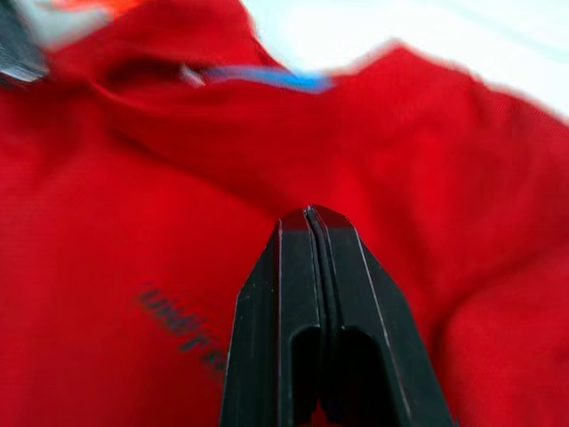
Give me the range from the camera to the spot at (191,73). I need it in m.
approximately 0.151 meters
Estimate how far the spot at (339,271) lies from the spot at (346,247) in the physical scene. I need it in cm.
approximately 0.7 centimeters
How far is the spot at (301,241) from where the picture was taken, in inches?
approximately 2.7 inches
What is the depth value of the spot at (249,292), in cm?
approximately 6.4 centimeters
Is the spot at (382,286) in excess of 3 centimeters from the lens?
yes
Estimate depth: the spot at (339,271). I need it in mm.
approximately 63 millimeters
